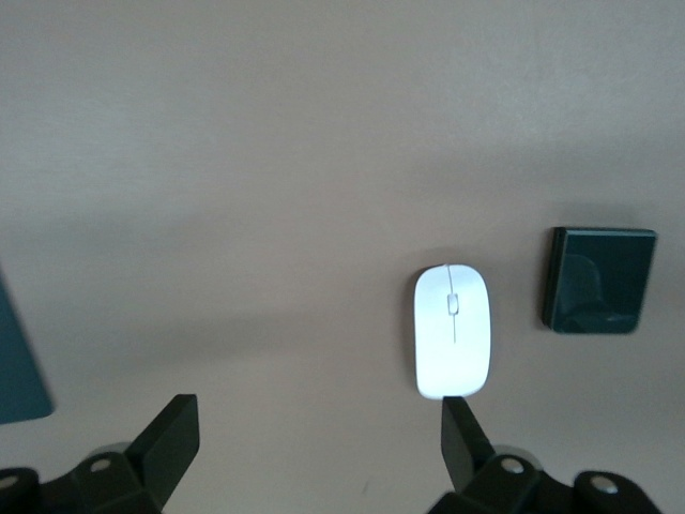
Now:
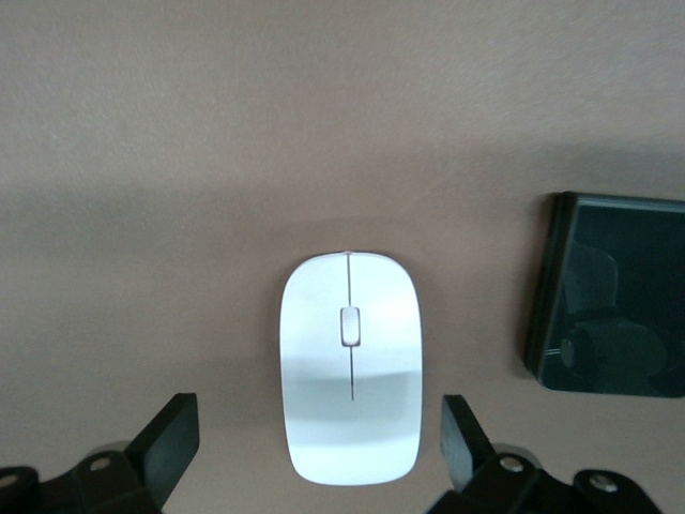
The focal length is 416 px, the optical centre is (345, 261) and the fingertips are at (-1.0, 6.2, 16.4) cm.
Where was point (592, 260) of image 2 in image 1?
[580, 270]
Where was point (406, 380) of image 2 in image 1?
[482, 332]
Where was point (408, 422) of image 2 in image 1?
[483, 354]
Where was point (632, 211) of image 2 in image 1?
[604, 237]
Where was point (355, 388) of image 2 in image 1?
[456, 336]
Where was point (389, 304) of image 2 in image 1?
[472, 292]
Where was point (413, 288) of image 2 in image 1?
[484, 283]
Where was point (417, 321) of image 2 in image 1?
[487, 300]
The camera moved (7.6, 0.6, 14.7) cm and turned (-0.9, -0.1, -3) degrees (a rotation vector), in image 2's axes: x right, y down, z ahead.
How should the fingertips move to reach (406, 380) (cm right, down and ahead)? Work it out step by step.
Match in image 1: (482, 332)
Lens distortion: small
Without the rotation = (482, 332) rotated by (0.9, 0.1, 3) degrees = (479, 332)
Disparity in x = 479 - 406 = 73 px
Pixels from centre = 479 - 345 = 134 px
Depth = (focal length × move right - pixels from centre × move ahead) / disparity = (416 × 7.6 - 134 × 14.7) / 73 = (3161.6 - 1969.8) / 73 = 1191.8 / 73 = 16.3 cm
Right of the camera = (x - centre x) × depth / focal length = (406 - 345) × 16.3 / 416 = 2.4 cm
Down from the camera = (y - centre y) × depth / focal length = (380 - 261) × 16.3 / 416 = 4.7 cm
Offset = (right, down, depth) - fingertips = (2.4, 4.7, 16.3) - (-1.0, 6.2, 16.4) = (3.4, -1.5, -0.1) cm
If I closed now, would that point be between the fingertips? maybe
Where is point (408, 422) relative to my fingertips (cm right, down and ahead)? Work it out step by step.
Match in image 1: (483, 354)
Lens distortion: small
Without the rotation = (483, 354) rotated by (0.9, 0.1, 3) degrees = (478, 354)
Disparity in x = 478 - 408 = 70 px
Pixels from centre = 478 - 345 = 133 px
Depth = (focal length × move right - pixels from centre × move ahead) / disparity = (416 × 7.6 - 133 × 14.7) / 70 = (3161.6 - 1955.1) / 70 = 1206.5 / 70 = 17.2 cm
Right of the camera = (x - centre x) × depth / focal length = (408 - 345) × 17.2 / 416 = 2.6 cm
Down from the camera = (y - centre y) × depth / focal length = (422 - 261) × 17.2 / 416 = 6.7 cm
Offset = (right, down, depth) - fingertips = (2.6, 6.7, 17.2) - (-1.0, 6.2, 16.4) = (3.6, 0.5, 0.8) cm
If I closed now, would that point be between the fingertips? maybe
